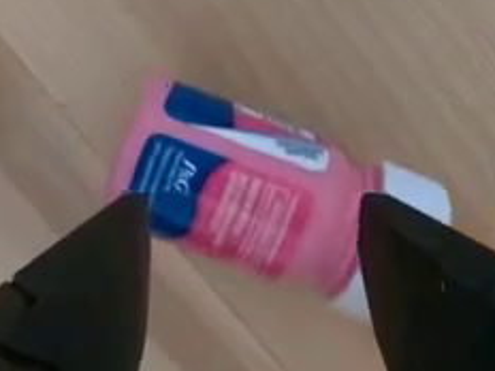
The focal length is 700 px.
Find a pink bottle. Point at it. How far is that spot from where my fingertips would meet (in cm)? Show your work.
Where the fingertips would meet: at (262, 218), depth ≈ 10.9 cm
Pink bottle: at (257, 192), depth ≈ 15.5 cm
Ahead = object depth − fingertip depth = 15.5 − 10.9 = 4.6 cm
Right of the fingertips ≈ 0.3 cm
Down from the fingertips ≈ 0.2 cm
Total distance = √(ahead² + right² + down²) = √(4.6² + 0.3² + 0.2²) = 4.6 cm
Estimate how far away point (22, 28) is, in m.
0.192
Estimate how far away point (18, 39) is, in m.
0.192
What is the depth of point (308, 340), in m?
0.195
